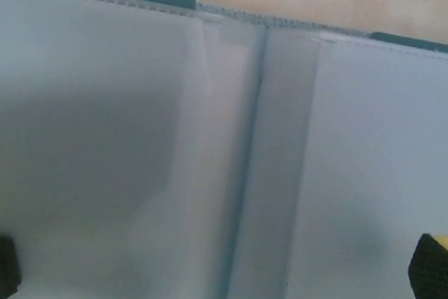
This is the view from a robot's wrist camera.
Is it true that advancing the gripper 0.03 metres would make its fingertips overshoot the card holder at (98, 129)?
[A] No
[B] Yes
[B] Yes
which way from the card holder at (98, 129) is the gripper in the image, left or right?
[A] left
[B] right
[B] right
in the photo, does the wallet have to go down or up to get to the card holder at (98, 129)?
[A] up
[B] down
[A] up
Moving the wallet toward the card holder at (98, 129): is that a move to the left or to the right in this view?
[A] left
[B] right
[A] left
